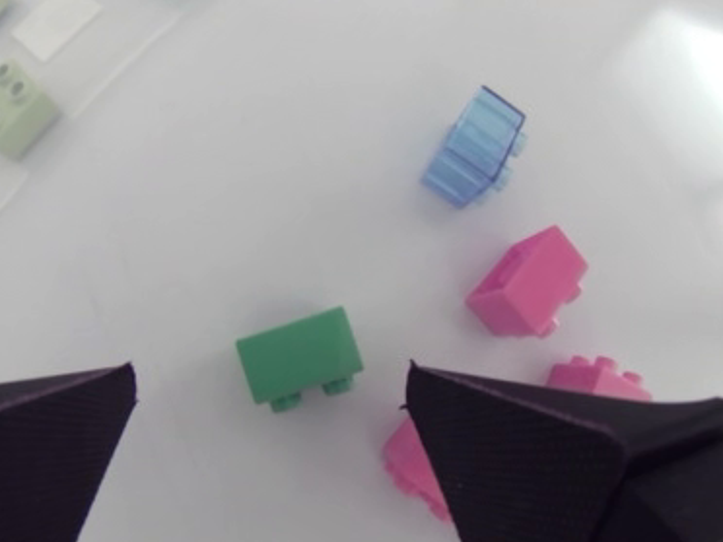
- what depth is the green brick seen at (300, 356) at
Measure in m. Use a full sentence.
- Measured from the camera, the green brick seen at (300, 356) is 0.117 meters away.
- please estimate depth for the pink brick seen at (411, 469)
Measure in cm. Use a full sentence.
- Seen from the camera, the pink brick seen at (411, 469) lies at a depth of 11.8 centimeters.
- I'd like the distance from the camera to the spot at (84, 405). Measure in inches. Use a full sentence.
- Relative to the camera, the spot at (84, 405) sits at a depth of 2.8 inches.
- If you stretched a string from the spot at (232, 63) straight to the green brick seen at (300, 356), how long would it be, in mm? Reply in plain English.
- Straight-line distance, the spot at (232, 63) to the green brick seen at (300, 356): 121 millimeters.
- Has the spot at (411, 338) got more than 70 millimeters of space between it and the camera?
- yes
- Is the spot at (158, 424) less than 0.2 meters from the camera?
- yes
